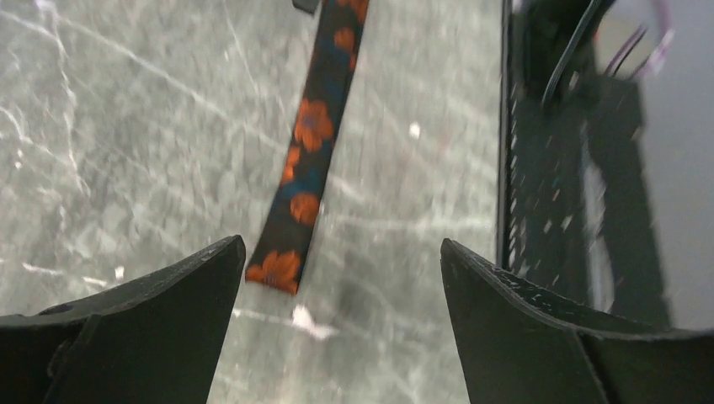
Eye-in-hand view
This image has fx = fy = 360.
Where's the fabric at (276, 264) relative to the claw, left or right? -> left
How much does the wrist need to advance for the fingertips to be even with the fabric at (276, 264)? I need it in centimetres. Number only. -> 3.6
